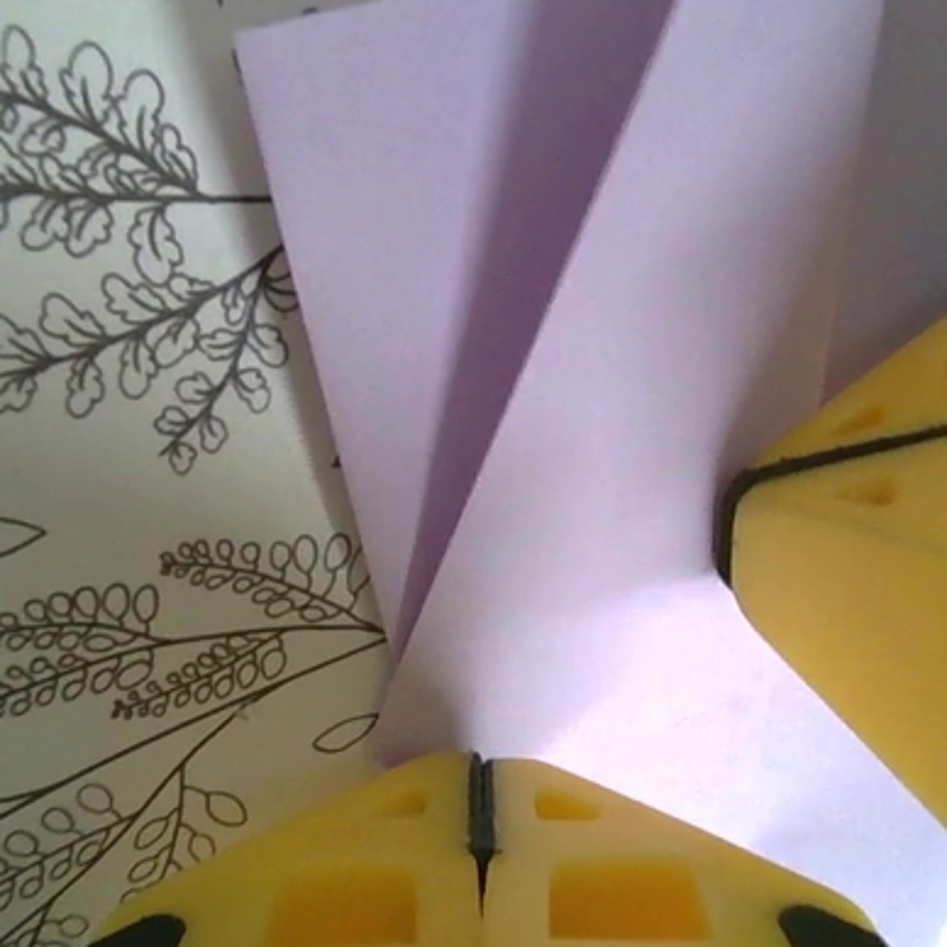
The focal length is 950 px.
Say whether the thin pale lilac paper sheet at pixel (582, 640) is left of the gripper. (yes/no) No.
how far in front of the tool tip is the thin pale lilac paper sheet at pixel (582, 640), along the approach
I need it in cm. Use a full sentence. The fingertips would come level with the thin pale lilac paper sheet at pixel (582, 640) after a forward move of 1.0 centimetres.
